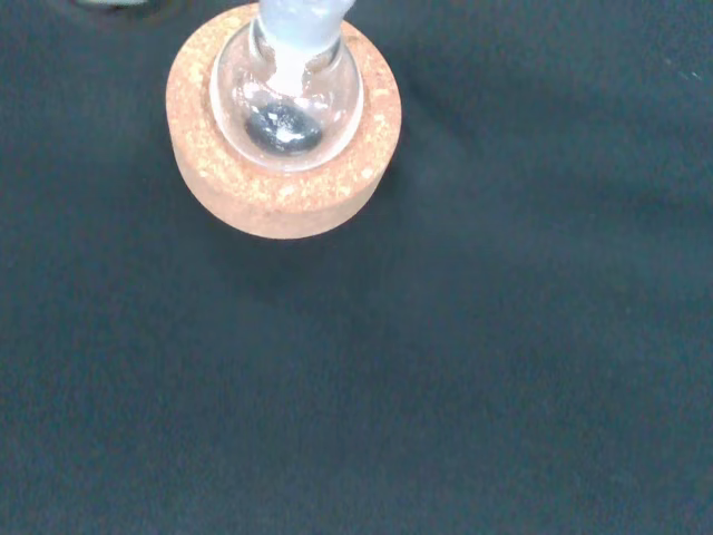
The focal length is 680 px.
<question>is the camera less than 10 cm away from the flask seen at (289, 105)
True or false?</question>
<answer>False</answer>
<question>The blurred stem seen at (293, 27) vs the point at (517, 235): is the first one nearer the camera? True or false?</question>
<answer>True</answer>
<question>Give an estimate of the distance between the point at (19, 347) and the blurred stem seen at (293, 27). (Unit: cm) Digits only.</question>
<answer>13.2</answer>
